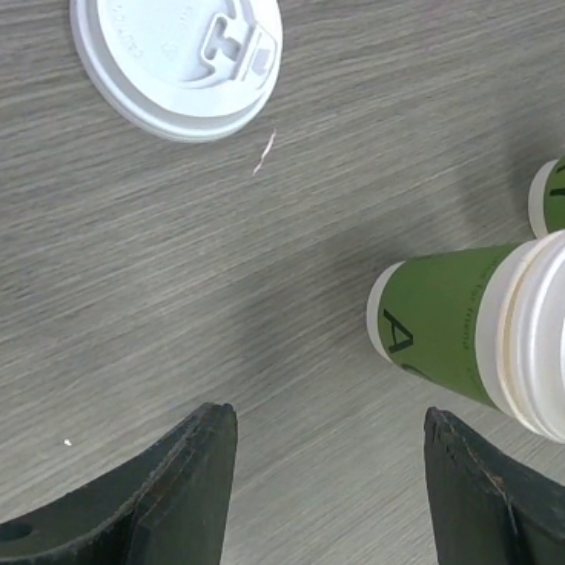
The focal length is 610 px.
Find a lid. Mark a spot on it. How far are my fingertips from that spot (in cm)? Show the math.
Where the fingertips would meet: pixel (327, 416), depth ≈ 14.9 cm
Lid: pixel (177, 46), depth ≈ 24.6 cm
Ahead = object depth - fingertip depth = 24.6 - 14.9 = 9.7 cm
Right of the fingertips ≈ -6.4 cm
Down from the fingertips ≈ -14.0 cm
Straight-line distance = sqrt(ahead^2 + right^2 + down^2) = sqrt(9.7^2 + (-6.4)^2 + (-14.0)^2) = 18.2 cm
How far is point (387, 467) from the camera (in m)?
0.355
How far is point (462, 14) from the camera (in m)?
0.344
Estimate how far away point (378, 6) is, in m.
0.313
